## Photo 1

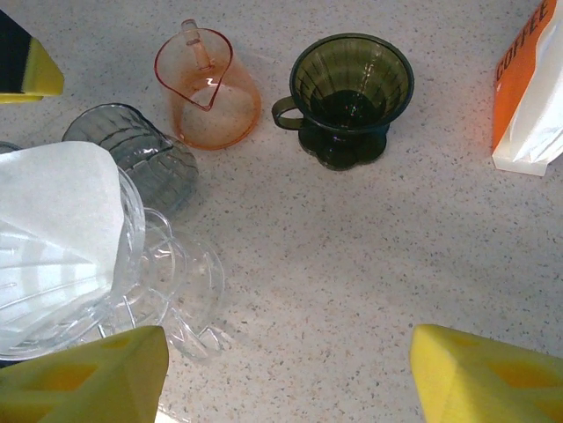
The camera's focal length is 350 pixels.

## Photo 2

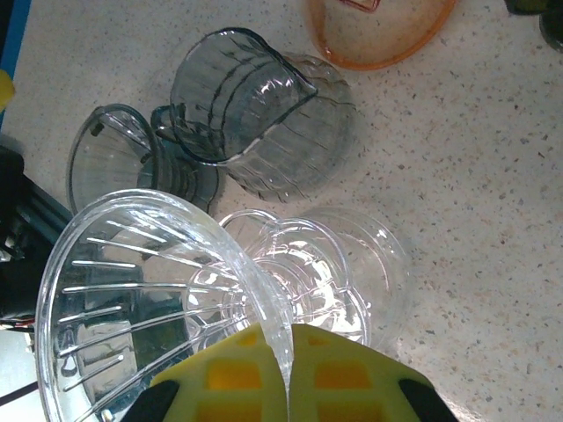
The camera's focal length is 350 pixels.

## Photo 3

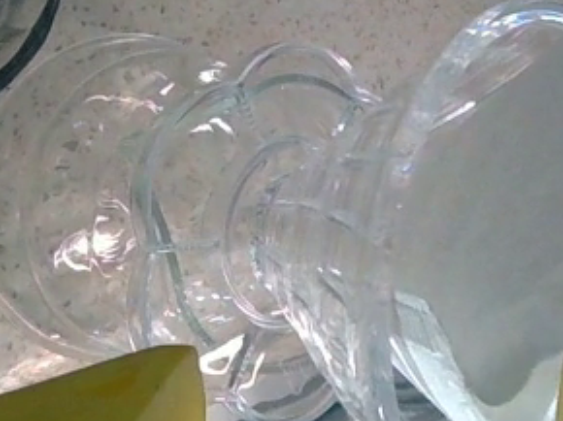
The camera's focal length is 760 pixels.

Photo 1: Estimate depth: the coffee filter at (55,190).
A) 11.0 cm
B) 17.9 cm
B) 17.9 cm
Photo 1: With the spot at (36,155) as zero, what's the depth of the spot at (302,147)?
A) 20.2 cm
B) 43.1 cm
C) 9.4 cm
A) 20.2 cm
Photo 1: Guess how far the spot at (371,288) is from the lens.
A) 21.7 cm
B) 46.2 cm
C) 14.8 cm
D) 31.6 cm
D) 31.6 cm
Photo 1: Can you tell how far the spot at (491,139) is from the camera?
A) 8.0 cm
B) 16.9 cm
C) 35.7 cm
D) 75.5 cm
C) 35.7 cm
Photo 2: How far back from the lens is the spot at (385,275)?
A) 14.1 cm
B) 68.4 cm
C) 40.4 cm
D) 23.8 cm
D) 23.8 cm
